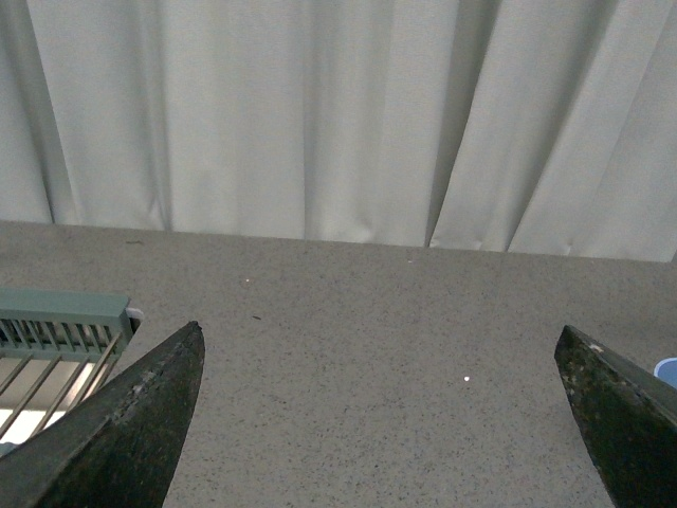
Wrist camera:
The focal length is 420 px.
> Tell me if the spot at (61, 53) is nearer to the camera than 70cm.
yes
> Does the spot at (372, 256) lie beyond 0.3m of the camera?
yes
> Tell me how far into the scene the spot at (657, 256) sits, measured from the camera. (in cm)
67.1cm
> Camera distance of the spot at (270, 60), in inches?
20.2in
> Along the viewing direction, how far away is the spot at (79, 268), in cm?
57.1cm
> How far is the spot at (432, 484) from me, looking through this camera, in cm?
35.7cm
